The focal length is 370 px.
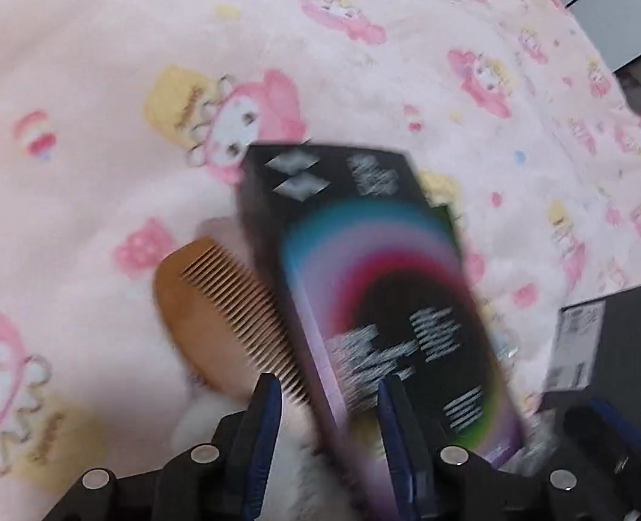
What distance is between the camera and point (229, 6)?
0.624 feet

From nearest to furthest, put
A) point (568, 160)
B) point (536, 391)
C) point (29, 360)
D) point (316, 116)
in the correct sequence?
point (29, 360), point (316, 116), point (536, 391), point (568, 160)

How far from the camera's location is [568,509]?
0.048m

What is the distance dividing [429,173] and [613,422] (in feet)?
0.690

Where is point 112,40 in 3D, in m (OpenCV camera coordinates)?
(-0.112, -0.122, 0.151)

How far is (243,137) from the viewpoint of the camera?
193 millimetres

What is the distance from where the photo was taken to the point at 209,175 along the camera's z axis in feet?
0.600

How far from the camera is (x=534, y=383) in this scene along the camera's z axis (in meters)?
0.267

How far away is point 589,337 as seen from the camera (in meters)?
0.267

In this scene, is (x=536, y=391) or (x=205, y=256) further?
(x=536, y=391)

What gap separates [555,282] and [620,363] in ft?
0.354

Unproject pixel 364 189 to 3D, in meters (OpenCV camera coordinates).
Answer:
(0.021, -0.034, 0.176)

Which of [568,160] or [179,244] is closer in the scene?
[179,244]

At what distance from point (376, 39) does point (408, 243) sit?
0.201 m

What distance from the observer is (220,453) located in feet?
0.253

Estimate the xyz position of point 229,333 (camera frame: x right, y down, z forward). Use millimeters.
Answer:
(-39, 31, 152)

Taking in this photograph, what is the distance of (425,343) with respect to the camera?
0.153m

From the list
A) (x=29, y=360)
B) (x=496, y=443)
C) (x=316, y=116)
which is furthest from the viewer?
(x=316, y=116)

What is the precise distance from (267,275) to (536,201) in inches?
11.65

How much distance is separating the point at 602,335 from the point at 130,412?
0.355 m

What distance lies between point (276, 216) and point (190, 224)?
0.156 ft

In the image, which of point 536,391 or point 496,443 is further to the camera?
point 536,391

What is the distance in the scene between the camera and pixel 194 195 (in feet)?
0.581
